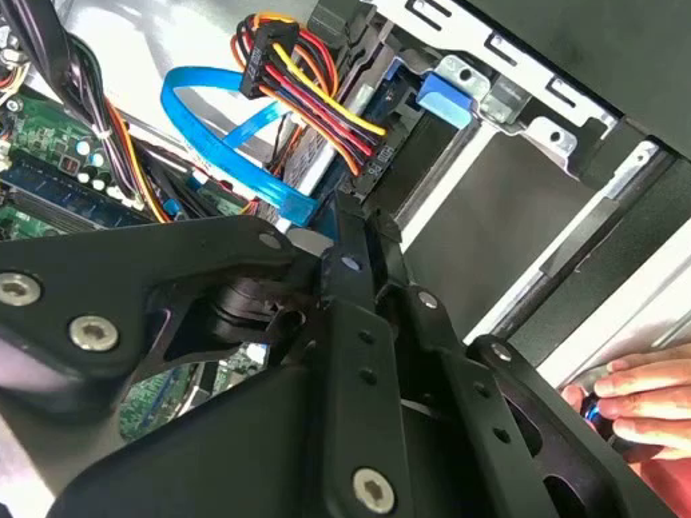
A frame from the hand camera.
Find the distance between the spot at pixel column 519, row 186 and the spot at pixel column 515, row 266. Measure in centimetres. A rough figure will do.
It's about 6 centimetres.
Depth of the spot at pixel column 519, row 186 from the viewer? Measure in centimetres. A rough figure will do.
Estimated at 25 centimetres.
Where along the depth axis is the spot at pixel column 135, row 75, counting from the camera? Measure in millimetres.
I'd estimate 302 millimetres.
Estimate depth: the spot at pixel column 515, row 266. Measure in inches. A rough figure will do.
The spot at pixel column 515, row 266 sits about 8 inches away.
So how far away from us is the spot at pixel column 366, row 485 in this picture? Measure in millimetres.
Around 66 millimetres.
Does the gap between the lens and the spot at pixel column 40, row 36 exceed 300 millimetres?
Nope
